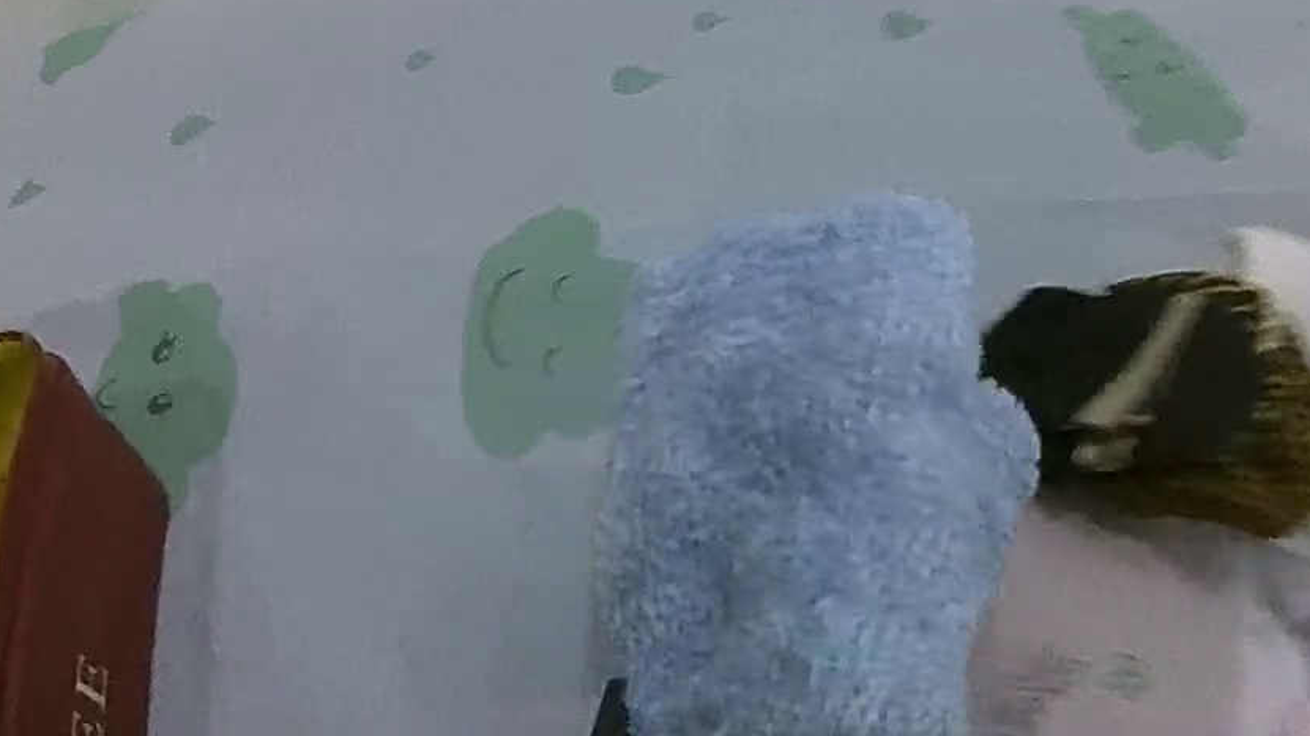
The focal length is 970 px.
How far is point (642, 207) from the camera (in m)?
0.21
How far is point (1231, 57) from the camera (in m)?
0.26
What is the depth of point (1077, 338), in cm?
16.3
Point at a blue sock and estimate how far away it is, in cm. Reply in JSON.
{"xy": [798, 561], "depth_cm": 10.2}
